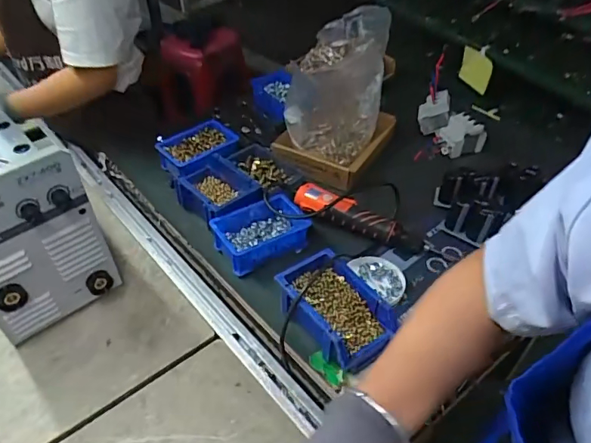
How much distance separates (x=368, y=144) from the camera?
99.6 cm

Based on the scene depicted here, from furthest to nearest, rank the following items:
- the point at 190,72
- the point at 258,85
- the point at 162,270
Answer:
the point at 190,72, the point at 258,85, the point at 162,270

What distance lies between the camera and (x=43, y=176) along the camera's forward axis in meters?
0.58

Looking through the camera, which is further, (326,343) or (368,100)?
(368,100)

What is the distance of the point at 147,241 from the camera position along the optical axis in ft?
2.85

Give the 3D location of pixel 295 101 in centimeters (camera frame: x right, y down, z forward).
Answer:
(-0.1, -26.8, 110.9)

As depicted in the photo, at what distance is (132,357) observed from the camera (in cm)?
67.7

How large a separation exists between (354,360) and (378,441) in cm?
29.2

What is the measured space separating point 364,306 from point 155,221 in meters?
0.44

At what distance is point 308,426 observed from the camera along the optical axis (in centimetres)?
61.3

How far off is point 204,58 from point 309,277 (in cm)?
169.5

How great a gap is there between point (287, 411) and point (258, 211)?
33.9 cm

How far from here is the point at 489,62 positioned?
49.69 inches

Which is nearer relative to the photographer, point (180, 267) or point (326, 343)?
point (326, 343)

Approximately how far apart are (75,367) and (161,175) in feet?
1.39

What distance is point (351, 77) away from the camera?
3.332 ft

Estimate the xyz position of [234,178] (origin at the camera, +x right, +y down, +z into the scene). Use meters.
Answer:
(-0.113, -0.078, 0.887)

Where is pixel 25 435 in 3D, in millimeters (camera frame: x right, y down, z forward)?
(-357, 282, 602)

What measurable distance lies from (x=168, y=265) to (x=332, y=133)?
0.43 m

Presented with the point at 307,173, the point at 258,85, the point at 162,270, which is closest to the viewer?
the point at 162,270

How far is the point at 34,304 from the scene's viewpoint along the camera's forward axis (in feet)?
2.18

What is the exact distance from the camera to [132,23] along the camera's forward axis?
3.369 feet
